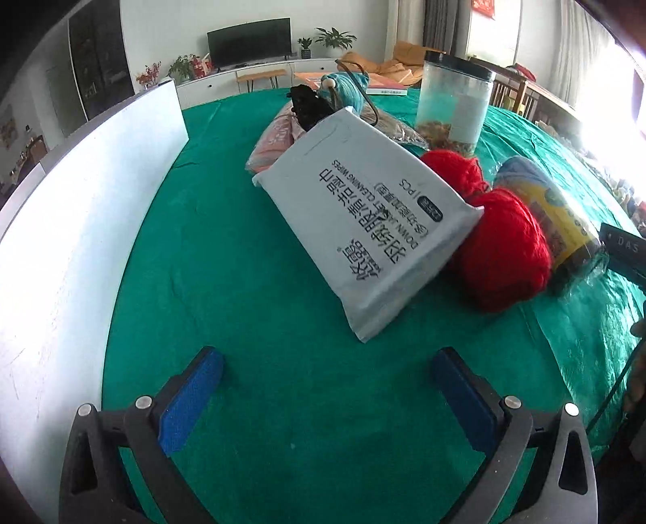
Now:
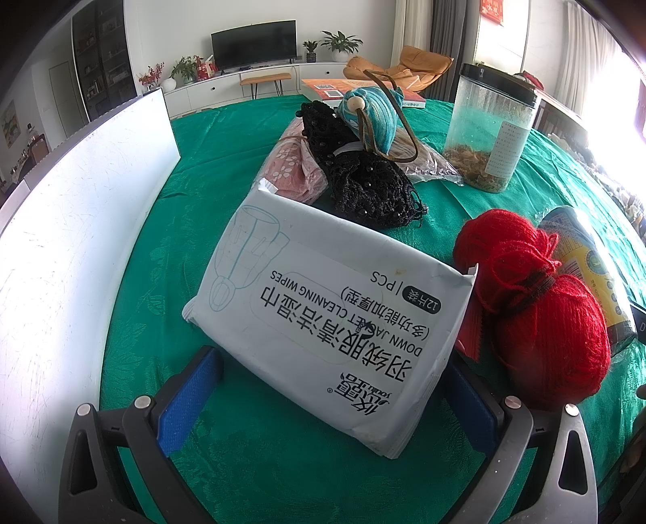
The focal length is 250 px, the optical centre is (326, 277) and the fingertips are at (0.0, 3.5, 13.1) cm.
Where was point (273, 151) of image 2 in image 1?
[269, 126]
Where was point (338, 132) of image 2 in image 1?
[320, 107]
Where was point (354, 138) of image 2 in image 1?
[331, 111]
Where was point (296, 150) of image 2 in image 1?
[288, 123]
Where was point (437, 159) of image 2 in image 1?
[405, 129]
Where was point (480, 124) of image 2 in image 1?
[445, 101]
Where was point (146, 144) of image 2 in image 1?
[160, 126]
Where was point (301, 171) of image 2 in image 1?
[291, 137]
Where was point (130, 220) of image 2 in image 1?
[145, 188]
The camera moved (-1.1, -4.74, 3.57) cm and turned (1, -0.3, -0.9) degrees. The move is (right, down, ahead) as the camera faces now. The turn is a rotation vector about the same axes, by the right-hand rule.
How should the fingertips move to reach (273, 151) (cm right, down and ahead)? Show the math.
Match in image 1: (269, 126)
Lens distortion: too large to triangulate
Depth by eye: about 17.2 cm
Right of the camera: about -4.1 cm
Down from the camera: about -9.7 cm
Offset = (right, down, depth) - fingertips = (-4.1, -9.7, 17.2) - (0.0, 3.5, 13.1) = (-4.1, -13.2, 4.1) cm
If I closed now, would that point be between the fingertips? no
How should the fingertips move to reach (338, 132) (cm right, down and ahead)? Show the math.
Match in image 1: (320, 107)
Lens distortion: too large to triangulate
Depth by eye: about 14.8 cm
Right of the camera: about 0.8 cm
Down from the camera: about -9.9 cm
Offset = (right, down, depth) - fingertips = (0.8, -9.9, 14.8) - (0.0, 3.5, 13.1) = (0.8, -13.4, 1.7) cm
If I closed now, would that point be between the fingertips? no
